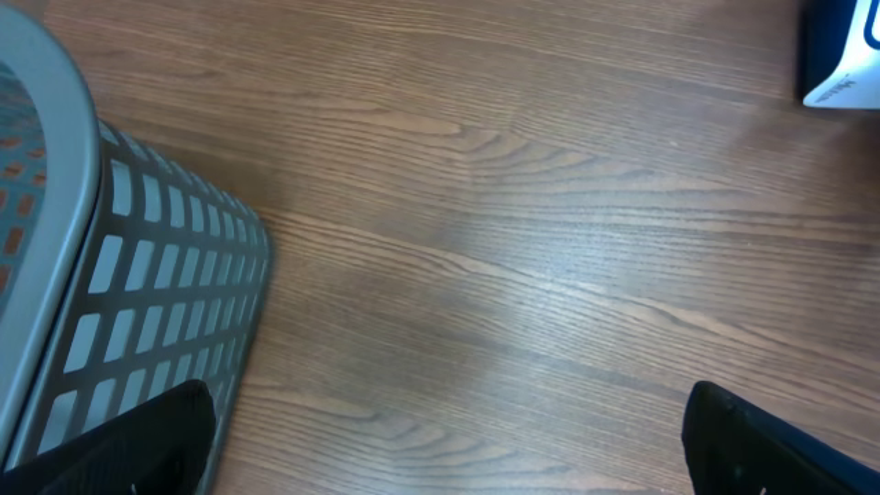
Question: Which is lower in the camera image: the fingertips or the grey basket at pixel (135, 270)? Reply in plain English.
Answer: The fingertips are lower in the camera image.

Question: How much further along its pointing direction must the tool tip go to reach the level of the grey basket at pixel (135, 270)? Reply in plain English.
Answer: Measured along the approach axis, the fingertips are short of the grey basket at pixel (135, 270) by 12.2cm.

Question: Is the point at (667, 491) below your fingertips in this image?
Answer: Yes.

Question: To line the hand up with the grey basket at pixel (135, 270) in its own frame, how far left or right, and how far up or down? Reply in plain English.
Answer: The sideways and vertical offset from the gripper's axis to the grey basket at pixel (135, 270) is 15.2cm to the left and 3.4cm down.

